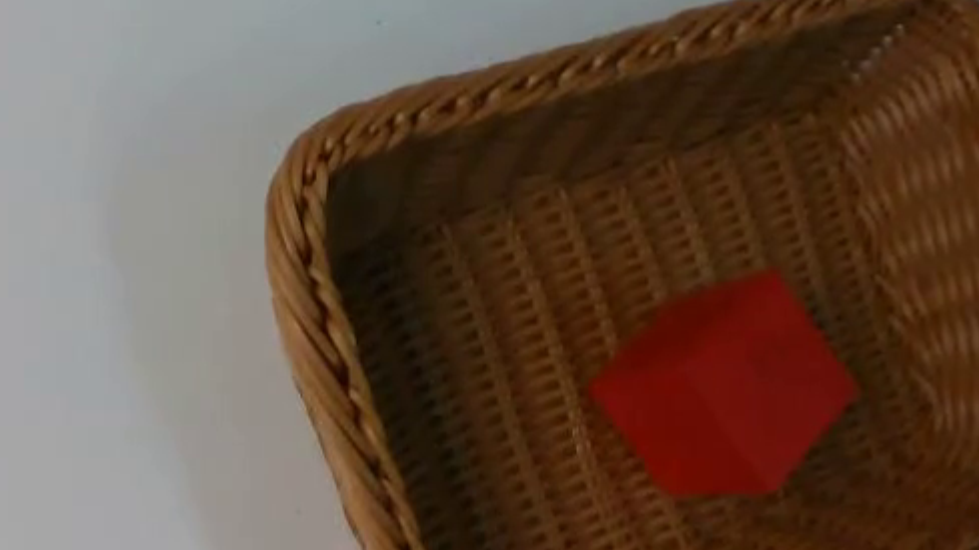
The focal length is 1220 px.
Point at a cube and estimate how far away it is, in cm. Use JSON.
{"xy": [727, 383], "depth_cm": 36.1}
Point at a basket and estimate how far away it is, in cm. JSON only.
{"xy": [503, 431], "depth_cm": 38.6}
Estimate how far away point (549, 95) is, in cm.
34.0
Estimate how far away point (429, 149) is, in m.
0.333
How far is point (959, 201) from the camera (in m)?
0.444
